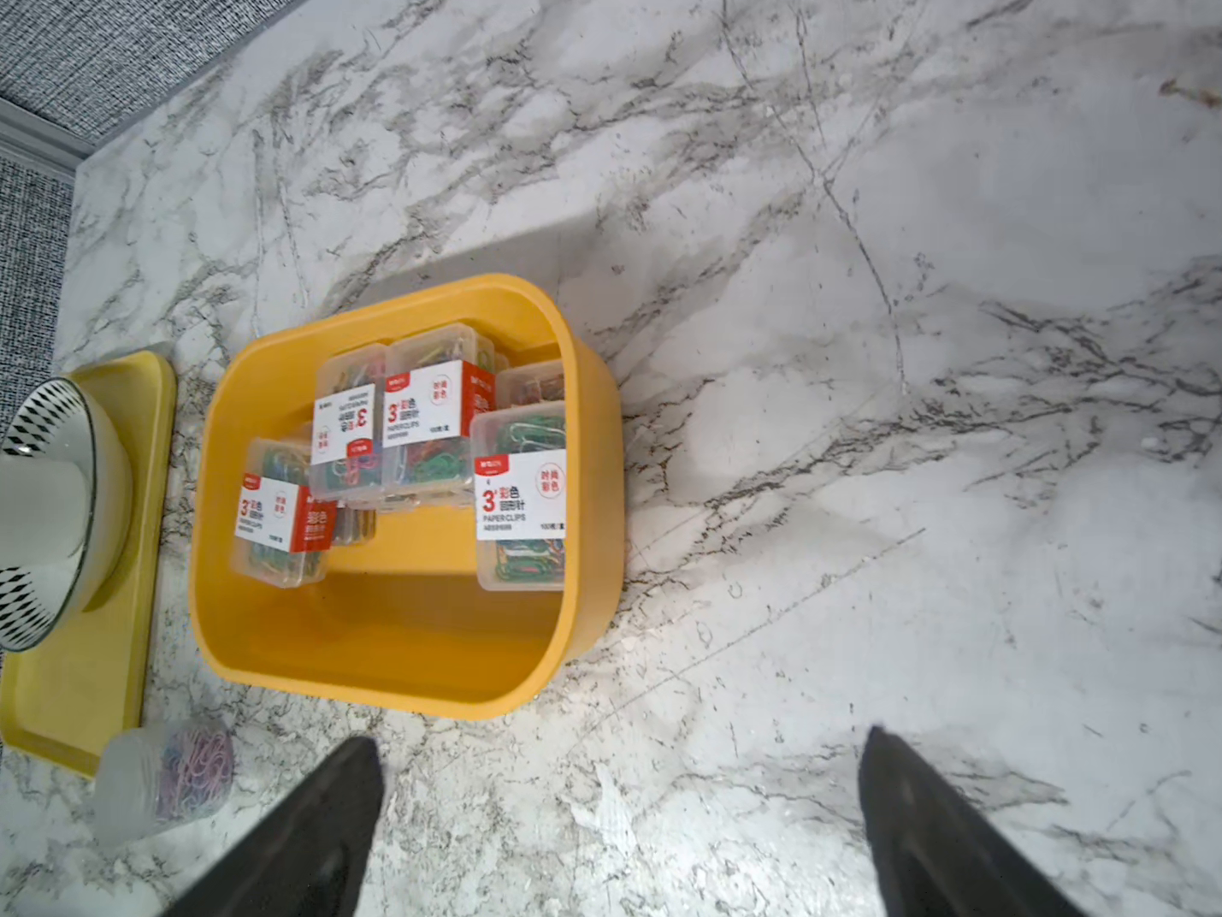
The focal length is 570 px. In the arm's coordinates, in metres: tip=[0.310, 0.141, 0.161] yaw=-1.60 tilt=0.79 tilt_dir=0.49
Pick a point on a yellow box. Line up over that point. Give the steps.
Yellow box: at (395, 635)
Where the gripper would land: (797, 658)
Gap right in the picture ≈ -0.215 m
Gap up in the picture ≈ -0.001 m
Picture right, in the arm's axes = (cos(yaw), sin(yaw)) = (cos(-1.60), sin(-1.60)) = (-0.029, -1.000)
Picture up, in the arm's axes = (-sin(yaw), cos(yaw)) = (1.000, -0.029)
Move = gap right · picture right + gap up · picture up = -0.215 · (-0.029, -1.000) + (-0.001) · (1.000, -0.029) = (0.005, 0.215) m
New position = tip + move = (0.310, 0.141) + (0.005, 0.215) = (0.315, 0.356) m
Distance to move = √(0.005² + 0.215²) = 0.215 m
Lined up to begin with (within 0.02 m)? 0.215 ≥ 0.02, so no
